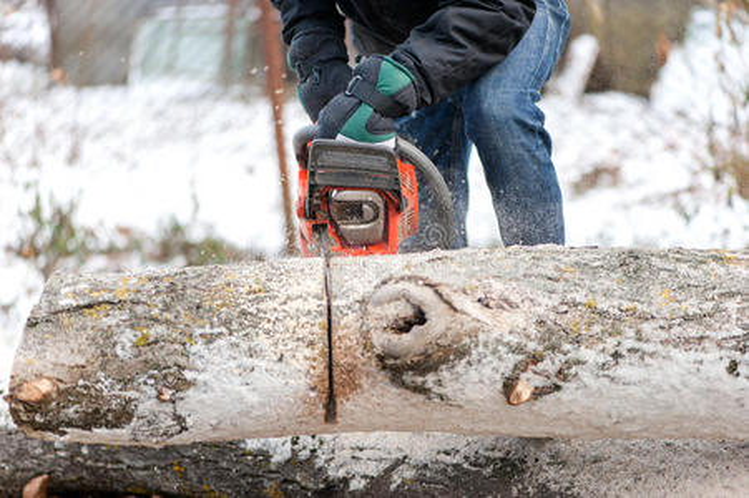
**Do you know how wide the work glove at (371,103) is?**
0.13 m

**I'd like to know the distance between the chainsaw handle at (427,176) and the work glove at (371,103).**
0.25 m

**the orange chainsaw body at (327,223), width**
0.22 m

